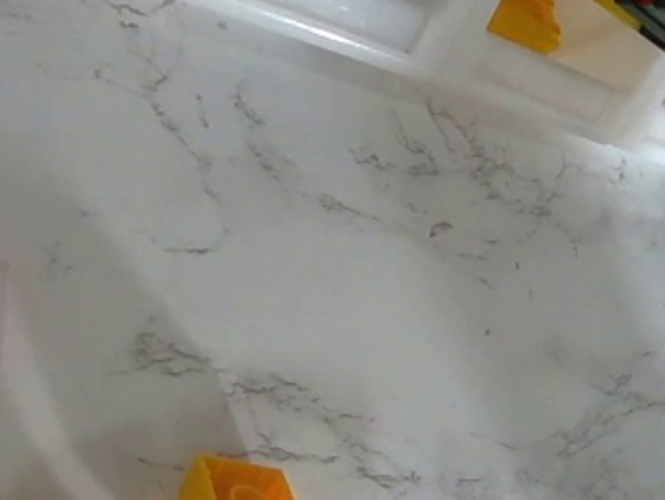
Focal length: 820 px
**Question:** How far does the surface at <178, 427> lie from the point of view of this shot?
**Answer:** Around 272 mm

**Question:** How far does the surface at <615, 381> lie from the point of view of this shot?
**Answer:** Around 404 mm

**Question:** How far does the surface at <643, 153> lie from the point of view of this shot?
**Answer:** Around 421 mm

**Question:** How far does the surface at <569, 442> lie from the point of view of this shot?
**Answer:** Around 375 mm

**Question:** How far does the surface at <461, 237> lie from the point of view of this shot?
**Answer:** Around 367 mm

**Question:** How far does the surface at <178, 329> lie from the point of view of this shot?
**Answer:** Around 280 mm

